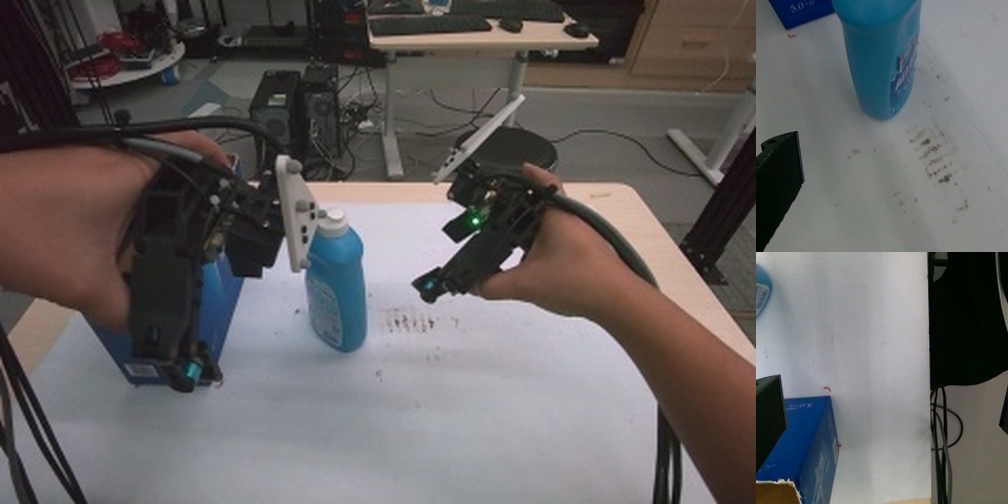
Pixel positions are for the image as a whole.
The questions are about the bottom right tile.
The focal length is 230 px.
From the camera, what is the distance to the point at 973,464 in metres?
1.156

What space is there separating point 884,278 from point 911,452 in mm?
257

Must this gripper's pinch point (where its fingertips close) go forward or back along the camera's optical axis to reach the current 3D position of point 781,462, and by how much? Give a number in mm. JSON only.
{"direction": "forward", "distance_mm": 79}

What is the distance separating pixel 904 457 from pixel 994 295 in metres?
0.301

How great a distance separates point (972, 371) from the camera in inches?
16.38

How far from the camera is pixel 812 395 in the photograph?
325 millimetres

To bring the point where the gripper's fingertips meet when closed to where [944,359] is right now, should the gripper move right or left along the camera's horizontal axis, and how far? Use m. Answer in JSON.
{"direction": "right", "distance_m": 0.106}

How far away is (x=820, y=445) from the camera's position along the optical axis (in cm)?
24.8

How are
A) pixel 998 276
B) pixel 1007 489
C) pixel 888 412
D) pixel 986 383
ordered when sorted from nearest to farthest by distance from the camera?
pixel 888 412 → pixel 998 276 → pixel 986 383 → pixel 1007 489

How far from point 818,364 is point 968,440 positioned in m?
1.001

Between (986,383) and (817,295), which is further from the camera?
(986,383)

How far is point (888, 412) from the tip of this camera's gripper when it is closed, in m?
0.229

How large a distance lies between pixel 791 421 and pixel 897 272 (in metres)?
0.219

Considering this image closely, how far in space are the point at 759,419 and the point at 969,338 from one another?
15.08 inches

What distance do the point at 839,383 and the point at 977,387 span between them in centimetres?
86.9

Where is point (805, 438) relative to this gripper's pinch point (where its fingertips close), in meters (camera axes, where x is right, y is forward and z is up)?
(-0.083, 0.114, -0.054)

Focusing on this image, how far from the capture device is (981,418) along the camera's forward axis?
1081mm

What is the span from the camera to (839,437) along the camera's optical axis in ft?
1.146

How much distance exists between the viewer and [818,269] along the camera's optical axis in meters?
0.273

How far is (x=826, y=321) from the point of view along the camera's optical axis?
29.3cm

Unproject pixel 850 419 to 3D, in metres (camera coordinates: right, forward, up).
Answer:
(-0.048, 0.340, -0.062)

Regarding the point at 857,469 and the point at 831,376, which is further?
the point at 857,469

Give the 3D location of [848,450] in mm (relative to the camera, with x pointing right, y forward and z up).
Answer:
(-53, 358, -115)

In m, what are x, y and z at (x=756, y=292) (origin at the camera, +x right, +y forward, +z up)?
(-0.138, 0.243, 0.094)

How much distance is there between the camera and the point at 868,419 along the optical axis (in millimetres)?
341

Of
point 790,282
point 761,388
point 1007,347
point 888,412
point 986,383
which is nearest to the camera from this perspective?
point 761,388
